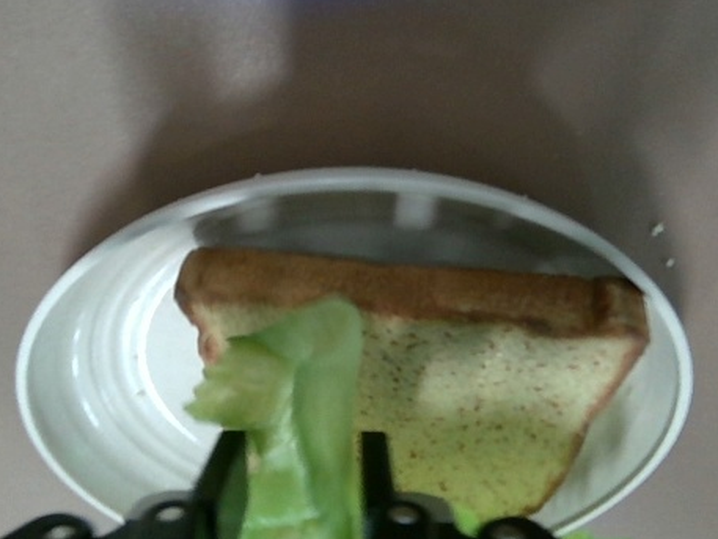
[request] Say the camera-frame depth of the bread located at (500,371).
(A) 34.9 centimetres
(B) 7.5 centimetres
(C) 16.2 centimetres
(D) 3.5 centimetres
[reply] (C)
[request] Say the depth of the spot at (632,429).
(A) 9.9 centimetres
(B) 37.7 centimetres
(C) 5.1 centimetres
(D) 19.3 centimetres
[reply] (D)
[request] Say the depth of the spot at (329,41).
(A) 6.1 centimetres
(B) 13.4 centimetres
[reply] (B)
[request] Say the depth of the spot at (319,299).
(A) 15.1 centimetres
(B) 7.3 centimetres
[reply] (A)
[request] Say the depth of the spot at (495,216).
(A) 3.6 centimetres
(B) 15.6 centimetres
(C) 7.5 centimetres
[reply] (B)
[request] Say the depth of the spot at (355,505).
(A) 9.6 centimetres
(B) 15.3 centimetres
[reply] (B)
